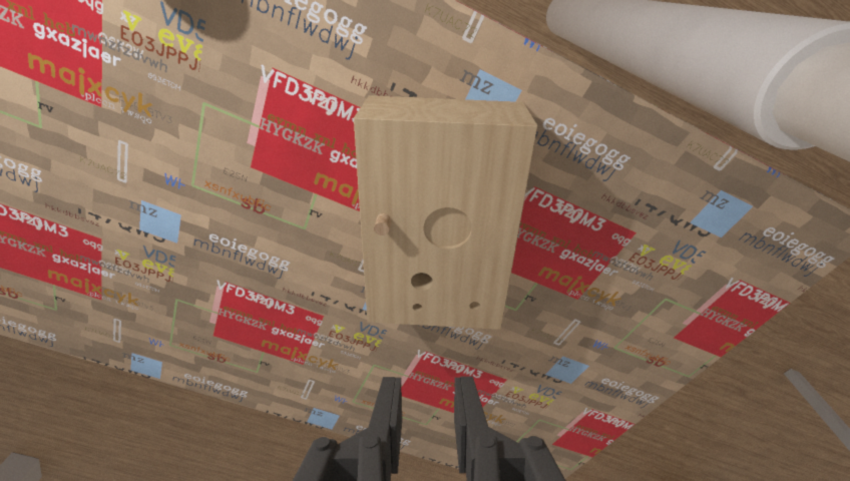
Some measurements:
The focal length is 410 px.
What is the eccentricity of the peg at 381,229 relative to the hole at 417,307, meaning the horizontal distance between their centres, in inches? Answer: About 4 inches.
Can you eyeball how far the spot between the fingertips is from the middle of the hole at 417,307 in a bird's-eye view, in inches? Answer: About 4 inches.
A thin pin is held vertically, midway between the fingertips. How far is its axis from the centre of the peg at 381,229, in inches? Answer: About 2 inches.
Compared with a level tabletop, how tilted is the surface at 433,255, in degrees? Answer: About 0 deg.
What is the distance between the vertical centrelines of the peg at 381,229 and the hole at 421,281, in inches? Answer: About 3 inches.
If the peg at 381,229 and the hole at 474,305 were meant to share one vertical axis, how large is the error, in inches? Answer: About 5 inches.
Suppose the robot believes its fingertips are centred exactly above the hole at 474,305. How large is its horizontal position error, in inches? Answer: About 4 inches.
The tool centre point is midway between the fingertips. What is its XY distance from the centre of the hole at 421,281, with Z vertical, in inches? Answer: About 3 inches.
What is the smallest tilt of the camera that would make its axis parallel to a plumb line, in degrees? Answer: About 33 deg.
